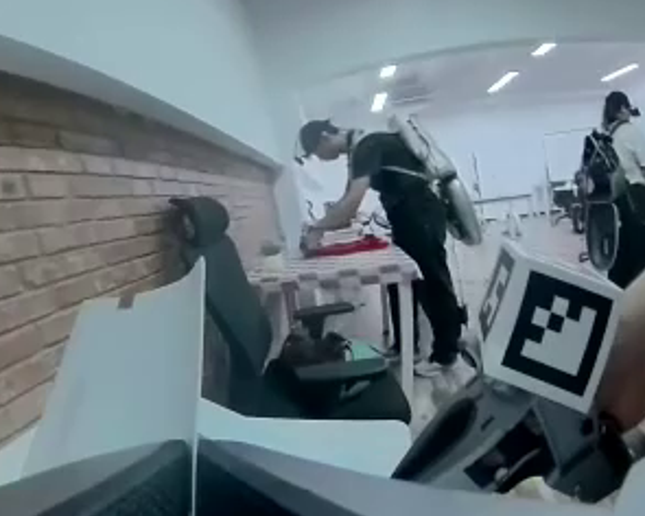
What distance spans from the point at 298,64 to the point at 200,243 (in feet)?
7.836

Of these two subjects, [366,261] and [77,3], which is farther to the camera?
[366,261]

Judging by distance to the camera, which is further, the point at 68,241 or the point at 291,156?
the point at 291,156

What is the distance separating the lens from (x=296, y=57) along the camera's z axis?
267.0 cm

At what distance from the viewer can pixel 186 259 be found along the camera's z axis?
81.6 centimetres

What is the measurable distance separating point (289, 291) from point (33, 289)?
1.174 meters

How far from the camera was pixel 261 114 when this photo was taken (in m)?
2.211

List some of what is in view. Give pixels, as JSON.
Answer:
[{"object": "thin sheet", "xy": [127, 366]}]

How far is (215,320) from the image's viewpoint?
86.3 centimetres

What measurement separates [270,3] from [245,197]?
6.580 ft

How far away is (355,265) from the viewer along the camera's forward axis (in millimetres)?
1576

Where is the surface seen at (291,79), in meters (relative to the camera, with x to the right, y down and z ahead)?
(-0.177, -1.516, 2.706)

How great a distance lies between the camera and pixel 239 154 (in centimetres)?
183.4

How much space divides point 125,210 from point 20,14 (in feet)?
1.757

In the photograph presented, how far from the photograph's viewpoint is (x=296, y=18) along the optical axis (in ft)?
8.562

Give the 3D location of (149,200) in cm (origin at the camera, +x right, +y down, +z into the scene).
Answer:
(-50.3, -18.5, 88.7)

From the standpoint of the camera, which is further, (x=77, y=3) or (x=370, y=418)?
(x=370, y=418)

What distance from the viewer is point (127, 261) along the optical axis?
74.1 cm
